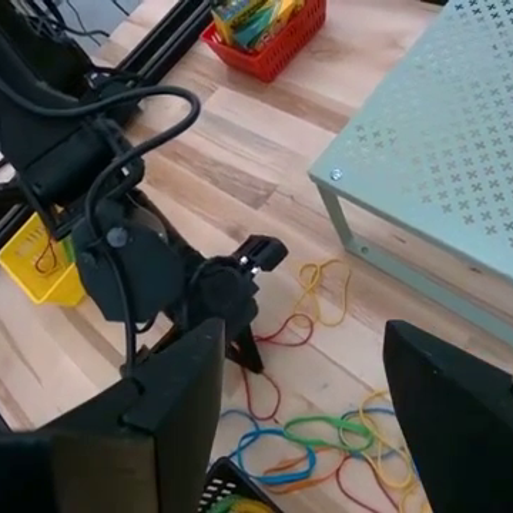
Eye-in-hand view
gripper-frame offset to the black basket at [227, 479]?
3.9 centimetres left, 24.4 centimetres down and 19.3 centimetres forward.
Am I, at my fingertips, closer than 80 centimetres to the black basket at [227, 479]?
Yes.
